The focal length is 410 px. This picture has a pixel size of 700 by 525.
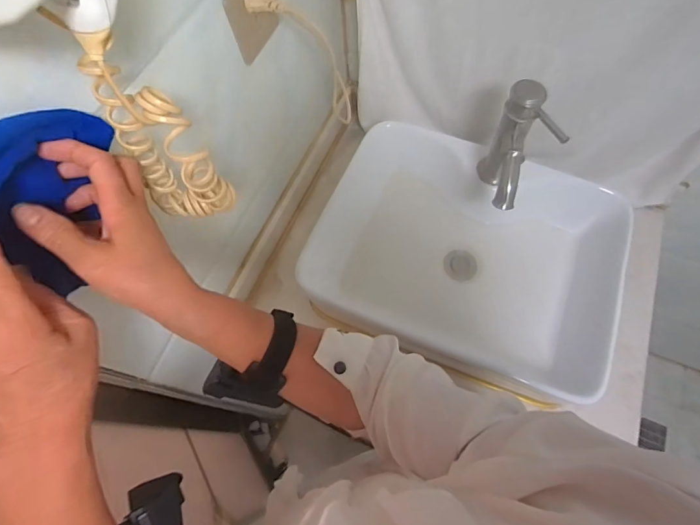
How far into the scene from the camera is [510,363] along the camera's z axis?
65.3 centimetres

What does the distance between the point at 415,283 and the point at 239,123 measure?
0.394 m

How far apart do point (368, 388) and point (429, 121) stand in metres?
0.615

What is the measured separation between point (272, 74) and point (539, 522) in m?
0.596

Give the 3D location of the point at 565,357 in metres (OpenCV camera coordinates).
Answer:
(0.340, 0.148, 0.625)

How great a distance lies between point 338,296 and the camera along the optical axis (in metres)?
0.675

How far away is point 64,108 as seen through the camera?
32.9 cm

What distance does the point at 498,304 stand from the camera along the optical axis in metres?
0.702

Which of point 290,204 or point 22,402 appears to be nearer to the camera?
point 22,402

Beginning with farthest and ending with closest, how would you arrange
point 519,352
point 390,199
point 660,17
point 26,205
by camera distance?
1. point 390,199
2. point 519,352
3. point 660,17
4. point 26,205

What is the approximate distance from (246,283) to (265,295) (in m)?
0.044

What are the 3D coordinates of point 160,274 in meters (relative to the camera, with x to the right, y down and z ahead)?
(-0.143, 0.008, 0.321)

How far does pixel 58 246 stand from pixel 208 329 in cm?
12.0

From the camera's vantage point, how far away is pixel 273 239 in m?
0.775

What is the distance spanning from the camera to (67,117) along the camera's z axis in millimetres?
325

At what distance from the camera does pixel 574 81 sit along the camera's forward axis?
24.78 inches

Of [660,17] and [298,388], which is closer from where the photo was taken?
[298,388]

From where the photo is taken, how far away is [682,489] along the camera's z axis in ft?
0.657

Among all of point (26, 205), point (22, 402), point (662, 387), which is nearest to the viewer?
point (22, 402)

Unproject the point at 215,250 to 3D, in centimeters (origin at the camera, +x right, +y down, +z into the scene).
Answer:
(-20.0, -2.0, 62.4)

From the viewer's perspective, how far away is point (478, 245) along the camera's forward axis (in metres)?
0.722

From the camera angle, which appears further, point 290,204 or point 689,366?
point 689,366

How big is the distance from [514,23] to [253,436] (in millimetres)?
1354
